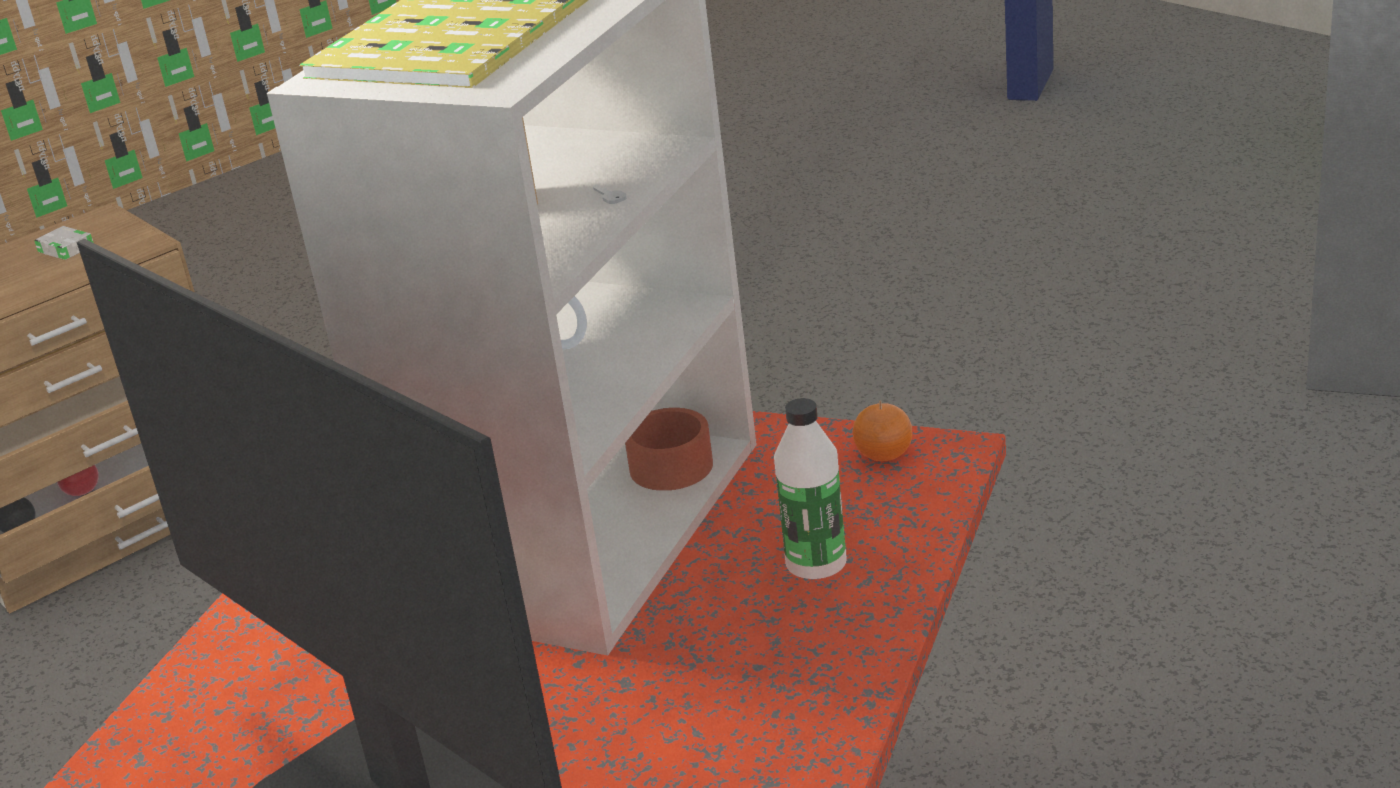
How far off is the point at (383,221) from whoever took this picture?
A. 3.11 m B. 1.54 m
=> B.
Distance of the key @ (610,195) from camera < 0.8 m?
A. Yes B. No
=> B.
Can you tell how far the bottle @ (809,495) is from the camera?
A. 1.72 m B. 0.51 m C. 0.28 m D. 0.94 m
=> A.
